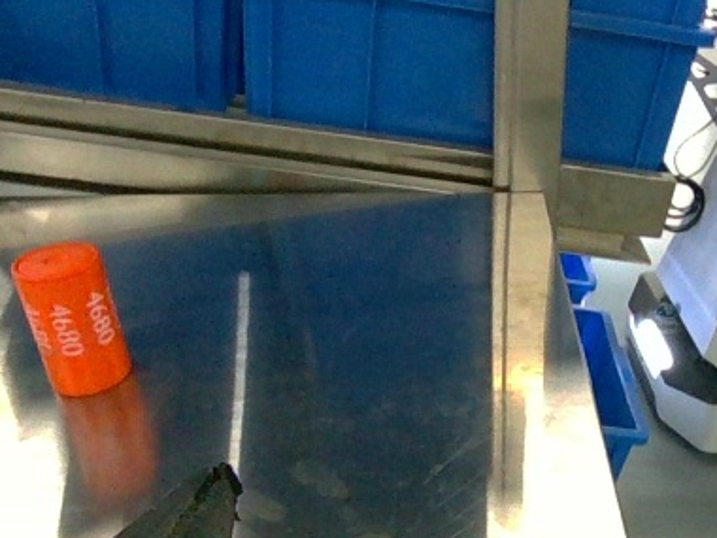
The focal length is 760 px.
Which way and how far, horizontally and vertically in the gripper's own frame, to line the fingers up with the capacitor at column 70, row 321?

0.242 m left, 0.149 m down

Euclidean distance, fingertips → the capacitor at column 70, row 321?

0.410 m

